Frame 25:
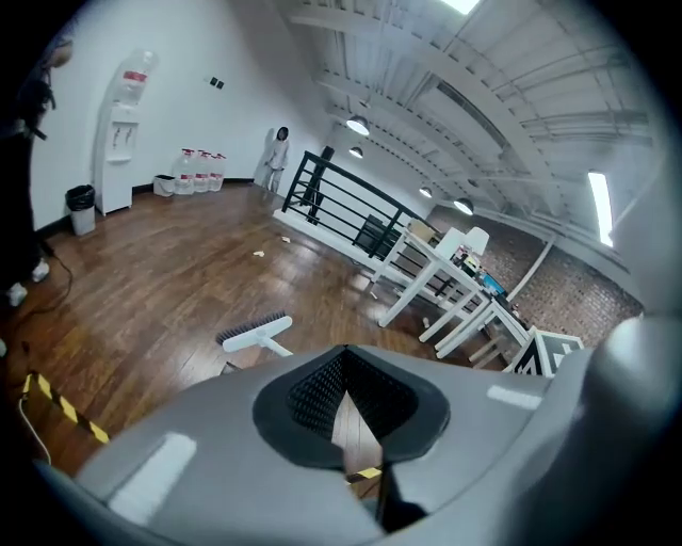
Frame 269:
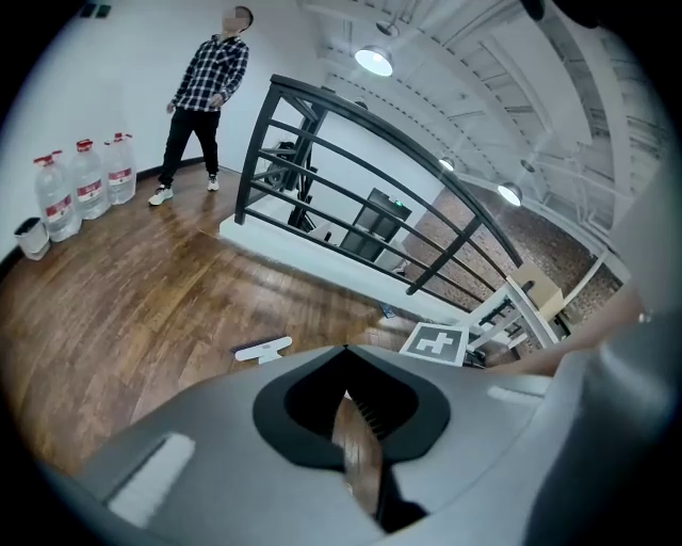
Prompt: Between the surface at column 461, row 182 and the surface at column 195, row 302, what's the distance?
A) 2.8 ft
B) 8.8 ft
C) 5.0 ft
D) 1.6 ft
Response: C) 5.0 ft

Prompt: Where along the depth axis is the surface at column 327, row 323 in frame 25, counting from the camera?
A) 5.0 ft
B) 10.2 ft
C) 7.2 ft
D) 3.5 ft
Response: D) 3.5 ft

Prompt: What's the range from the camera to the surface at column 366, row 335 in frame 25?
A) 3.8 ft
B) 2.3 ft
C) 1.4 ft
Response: A) 3.8 ft

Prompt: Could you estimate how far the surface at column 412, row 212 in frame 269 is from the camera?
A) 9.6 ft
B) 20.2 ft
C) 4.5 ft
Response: B) 20.2 ft

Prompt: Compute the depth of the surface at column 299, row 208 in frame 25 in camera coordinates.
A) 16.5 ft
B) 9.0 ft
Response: B) 9.0 ft

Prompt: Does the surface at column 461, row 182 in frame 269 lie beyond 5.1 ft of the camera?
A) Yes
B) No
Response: B) No

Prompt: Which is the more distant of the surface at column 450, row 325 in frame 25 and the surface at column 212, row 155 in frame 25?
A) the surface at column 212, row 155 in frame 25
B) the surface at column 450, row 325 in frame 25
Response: B) the surface at column 450, row 325 in frame 25

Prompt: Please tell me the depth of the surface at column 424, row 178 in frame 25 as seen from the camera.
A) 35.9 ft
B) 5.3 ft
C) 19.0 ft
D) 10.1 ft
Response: C) 19.0 ft

